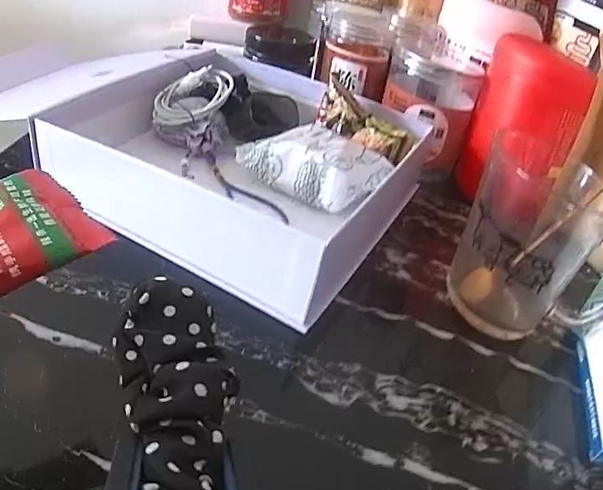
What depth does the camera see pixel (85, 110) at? roughly 0.356 meters
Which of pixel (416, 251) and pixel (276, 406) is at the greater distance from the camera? pixel (416, 251)
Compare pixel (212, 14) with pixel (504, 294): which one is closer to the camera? pixel (504, 294)
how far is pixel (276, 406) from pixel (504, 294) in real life roughly 0.156 meters
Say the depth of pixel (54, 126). roughly 0.306 meters
